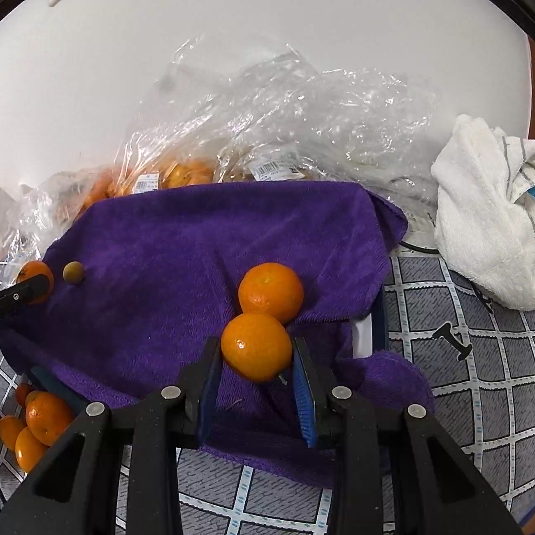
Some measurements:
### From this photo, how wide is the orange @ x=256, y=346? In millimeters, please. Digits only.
30

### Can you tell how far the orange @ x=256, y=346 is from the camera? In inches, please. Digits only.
4.1

